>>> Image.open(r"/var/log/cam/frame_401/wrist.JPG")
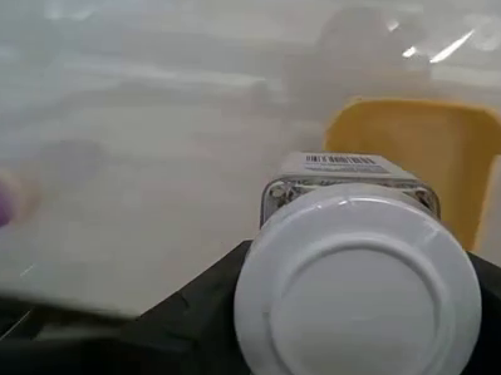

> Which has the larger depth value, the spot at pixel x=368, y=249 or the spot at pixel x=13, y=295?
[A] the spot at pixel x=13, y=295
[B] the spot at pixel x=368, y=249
A
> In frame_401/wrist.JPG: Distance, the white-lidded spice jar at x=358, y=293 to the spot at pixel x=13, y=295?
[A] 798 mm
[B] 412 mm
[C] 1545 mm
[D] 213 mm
B
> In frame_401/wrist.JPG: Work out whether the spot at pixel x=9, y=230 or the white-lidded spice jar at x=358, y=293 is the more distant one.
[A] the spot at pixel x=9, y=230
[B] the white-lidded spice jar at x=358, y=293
A
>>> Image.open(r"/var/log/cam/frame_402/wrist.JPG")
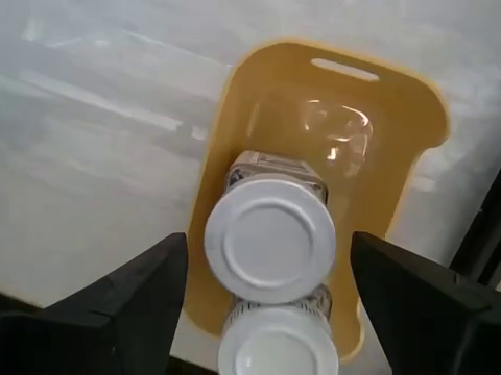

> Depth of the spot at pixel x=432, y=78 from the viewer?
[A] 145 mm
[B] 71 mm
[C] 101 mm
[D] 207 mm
D
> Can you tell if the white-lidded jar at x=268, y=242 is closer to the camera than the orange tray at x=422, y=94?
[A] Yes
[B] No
A
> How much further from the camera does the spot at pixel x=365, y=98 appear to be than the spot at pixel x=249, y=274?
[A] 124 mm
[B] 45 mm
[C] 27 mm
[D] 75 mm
D
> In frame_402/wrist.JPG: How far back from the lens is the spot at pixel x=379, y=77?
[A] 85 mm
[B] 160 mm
B
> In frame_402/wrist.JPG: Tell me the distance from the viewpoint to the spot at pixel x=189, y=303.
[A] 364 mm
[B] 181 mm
B
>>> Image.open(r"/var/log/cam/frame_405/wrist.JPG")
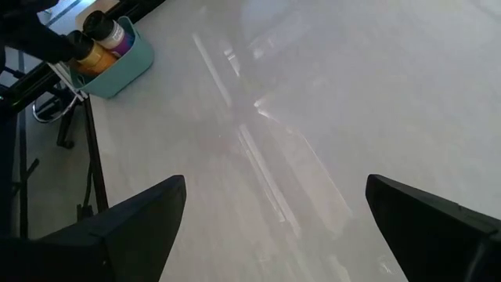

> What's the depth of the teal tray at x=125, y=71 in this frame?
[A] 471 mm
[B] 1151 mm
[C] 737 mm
A
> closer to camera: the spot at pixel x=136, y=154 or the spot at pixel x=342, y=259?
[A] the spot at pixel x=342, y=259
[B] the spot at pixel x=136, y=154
A
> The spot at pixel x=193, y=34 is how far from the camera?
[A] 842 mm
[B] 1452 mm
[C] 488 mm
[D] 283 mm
C
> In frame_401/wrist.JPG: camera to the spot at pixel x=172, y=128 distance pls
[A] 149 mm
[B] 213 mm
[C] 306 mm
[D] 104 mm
C
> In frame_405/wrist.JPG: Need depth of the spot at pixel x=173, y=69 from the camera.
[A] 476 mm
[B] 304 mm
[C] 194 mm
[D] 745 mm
A
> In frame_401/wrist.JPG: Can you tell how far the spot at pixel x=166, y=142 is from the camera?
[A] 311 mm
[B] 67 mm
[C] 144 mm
A
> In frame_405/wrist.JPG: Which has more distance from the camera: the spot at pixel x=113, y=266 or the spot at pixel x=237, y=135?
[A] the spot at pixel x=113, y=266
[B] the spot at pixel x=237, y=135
B
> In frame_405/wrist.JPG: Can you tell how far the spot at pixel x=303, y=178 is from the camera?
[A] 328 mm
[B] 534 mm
A
